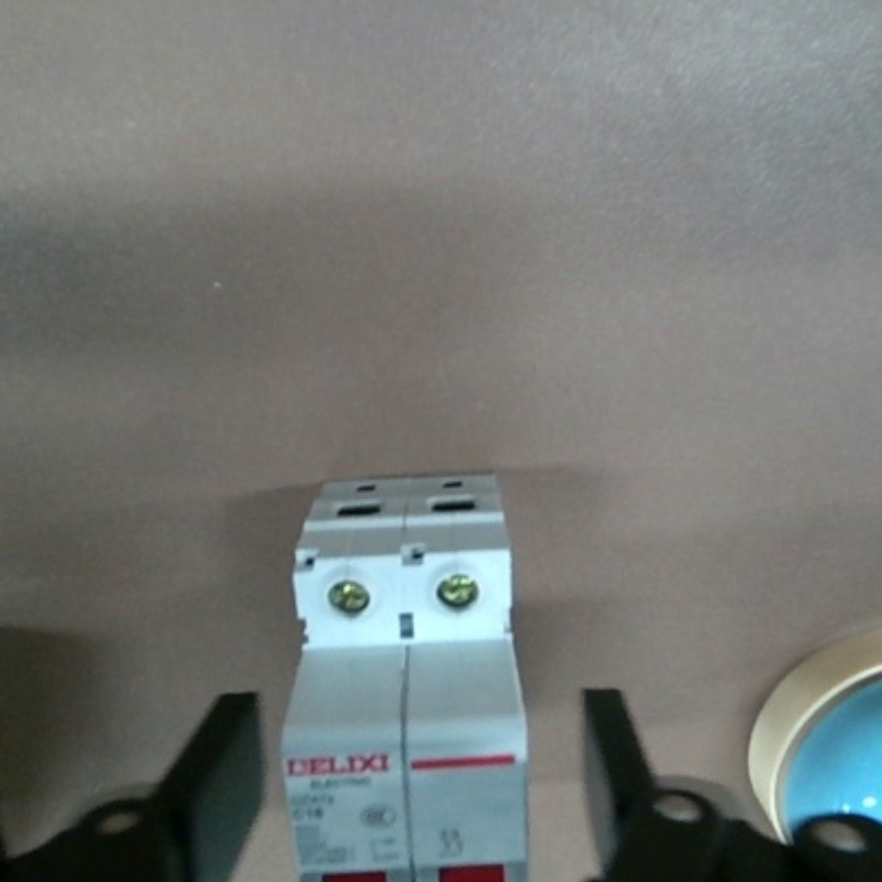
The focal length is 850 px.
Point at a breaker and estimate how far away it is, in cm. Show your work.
Pixel: (408, 769)
Edges: (287, 710), (523, 707)
Size in pixels = sqrt((523 - 287)^2 + (710 - 707)^2) = 236 px
True size: about 3.5 cm
Depth = focal length * true size / size in pixels = 850 * 3.5 / 236 = 12.6 cm
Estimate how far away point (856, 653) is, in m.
0.187
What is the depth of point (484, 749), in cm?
12.2
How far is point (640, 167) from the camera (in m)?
0.161
